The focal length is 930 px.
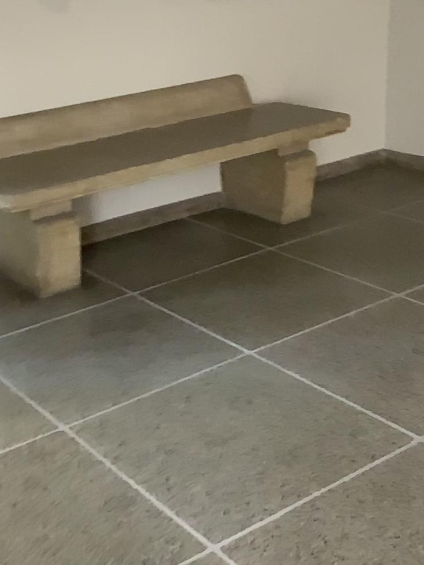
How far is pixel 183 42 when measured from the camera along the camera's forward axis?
13.6 ft

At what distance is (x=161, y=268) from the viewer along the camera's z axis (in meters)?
3.73

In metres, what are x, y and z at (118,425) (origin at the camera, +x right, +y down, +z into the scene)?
(-0.26, 0.40, 2.61)

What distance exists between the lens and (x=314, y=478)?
2.36m

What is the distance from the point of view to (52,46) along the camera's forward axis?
3.74 metres

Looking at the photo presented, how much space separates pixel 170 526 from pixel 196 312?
1.24 meters

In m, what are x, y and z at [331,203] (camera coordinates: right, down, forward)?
(0.56, -0.37, 4.43)

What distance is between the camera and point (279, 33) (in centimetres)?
445

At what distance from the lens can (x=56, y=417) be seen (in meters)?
2.66

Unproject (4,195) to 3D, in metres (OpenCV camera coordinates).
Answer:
(-0.76, -0.32, 3.39)

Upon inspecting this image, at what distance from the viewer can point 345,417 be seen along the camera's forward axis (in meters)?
2.62

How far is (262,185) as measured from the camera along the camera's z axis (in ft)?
13.6

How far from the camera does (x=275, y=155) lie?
4054mm
